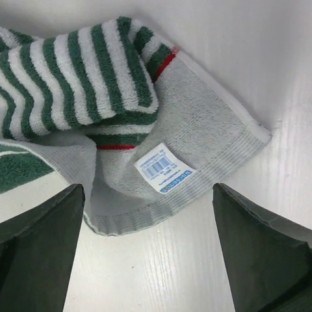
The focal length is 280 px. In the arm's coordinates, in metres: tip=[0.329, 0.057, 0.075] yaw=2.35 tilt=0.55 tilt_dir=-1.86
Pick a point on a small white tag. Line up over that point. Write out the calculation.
Small white tag: pixel (165, 170)
Going straight down, the gripper lands at: (173, 145)
Error right in the image ≈ -0.006 m
Error up in the image ≈ -0.021 m
Image right, in the arm's axes = (cos(yaw), sin(yaw)) = (cos(2.35), sin(2.35)) = (-0.703, 0.711)
Image up, in the arm's axes = (-sin(yaw), cos(yaw)) = (-0.711, -0.703)
Move = error right × image right + error up × image up = -0.006 × (-0.703, 0.711) + (-0.021) × (-0.711, -0.703) = (0.019, 0.010) m
Target = tip + move = (0.329, 0.057) + (0.019, 0.010) = (0.348, 0.067) m
Length of the move = √(0.019² + 0.010²) = 0.021 m
Lined up to begin with (within 0.02 m)? 0.021 ≥ 0.02, so no
